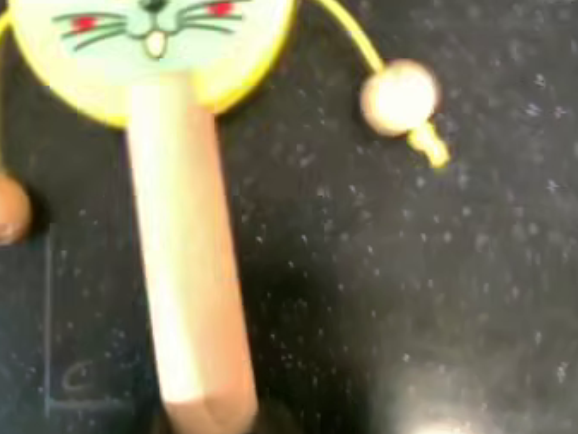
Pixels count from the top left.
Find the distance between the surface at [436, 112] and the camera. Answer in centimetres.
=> 10.5 centimetres
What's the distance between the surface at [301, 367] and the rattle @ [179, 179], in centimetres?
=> 4.1 centimetres
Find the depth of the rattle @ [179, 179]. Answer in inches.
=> 3.2 inches
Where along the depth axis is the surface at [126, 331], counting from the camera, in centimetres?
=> 9.7 centimetres
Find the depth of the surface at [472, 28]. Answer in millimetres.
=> 107 millimetres
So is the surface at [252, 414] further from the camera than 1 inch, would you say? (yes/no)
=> yes
